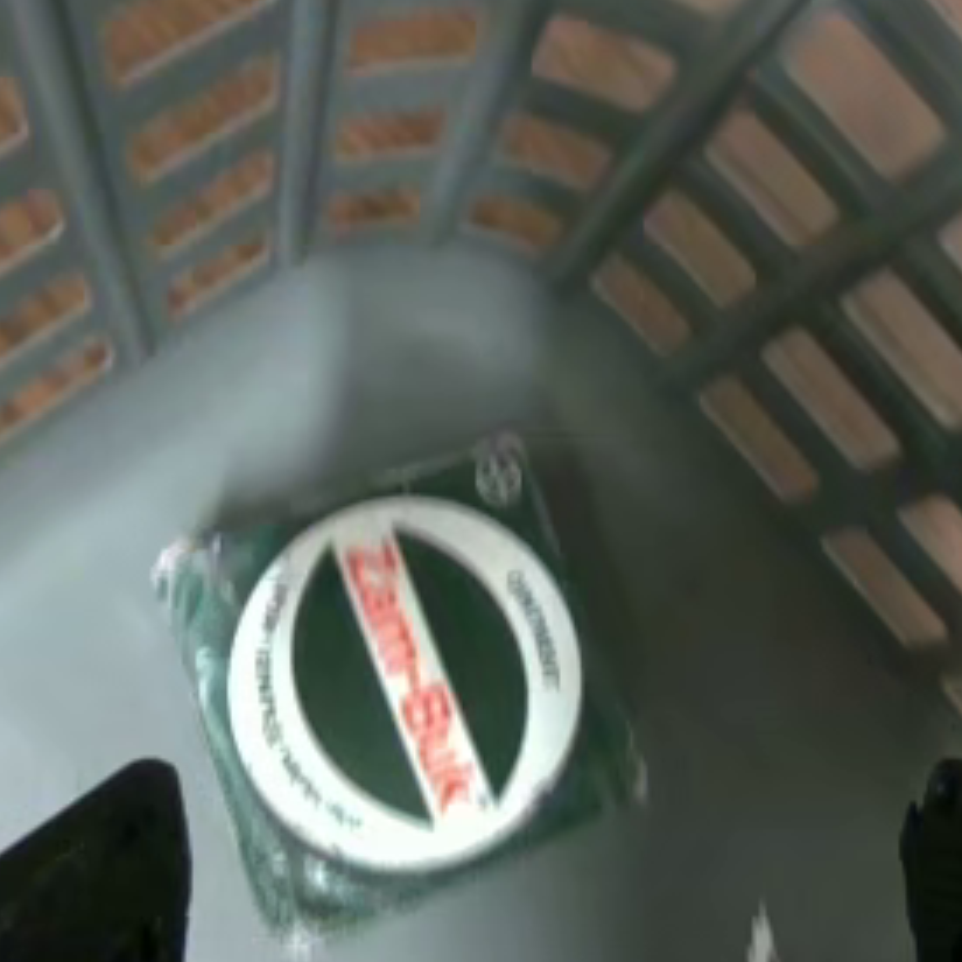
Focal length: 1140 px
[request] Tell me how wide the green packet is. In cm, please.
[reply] approx. 5.9 cm
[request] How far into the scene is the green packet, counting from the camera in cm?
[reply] approx. 17.1 cm
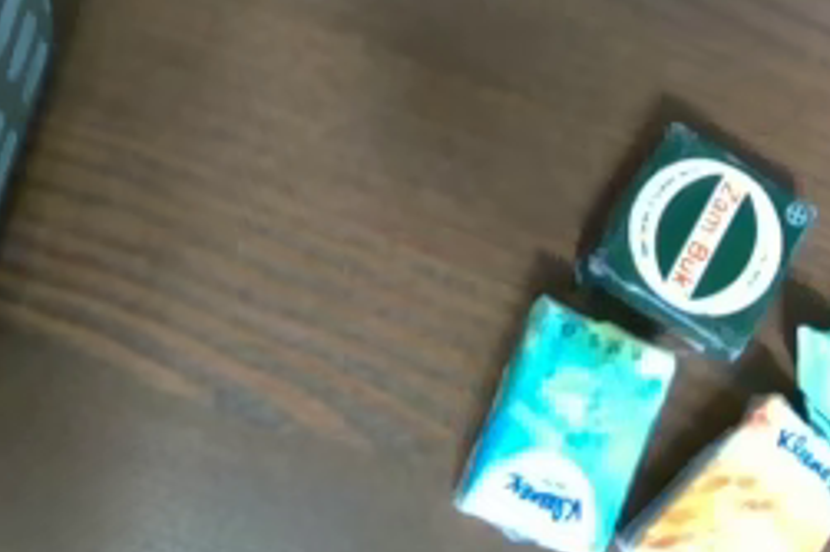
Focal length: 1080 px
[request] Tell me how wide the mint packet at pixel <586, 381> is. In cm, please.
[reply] approx. 5.0 cm
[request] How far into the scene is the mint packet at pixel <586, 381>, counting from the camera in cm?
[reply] approx. 35.8 cm
